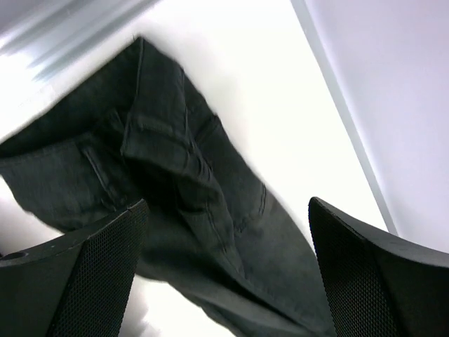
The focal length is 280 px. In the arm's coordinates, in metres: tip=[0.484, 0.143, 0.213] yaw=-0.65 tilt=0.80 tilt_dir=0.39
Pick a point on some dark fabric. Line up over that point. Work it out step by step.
Dark fabric: pixel (125, 140)
Going straight down, the gripper lands at: (174, 171)
Error right in the picture ≈ -0.038 m
Error up in the picture ≈ 0.028 m
Picture right, in the arm's axes = (cos(yaw), sin(yaw)) = (cos(-0.65), sin(-0.65)) = (0.796, -0.605)
Picture up, in the arm's axes = (-sin(yaw), cos(yaw)) = (0.605, 0.796)
Move = error right × picture right + error up × picture up = -0.038 × (0.796, -0.605) + 0.028 × (0.605, 0.796) = (-0.013, 0.045) m
Target = tip + move = (0.484, 0.143) + (-0.013, 0.045) = (0.471, 0.188) m
Distance to move = √((-0.013)² + 0.045²) = 0.047 m
Already lined up (within 0.02 m)? 0.047 ≥ 0.02, so no
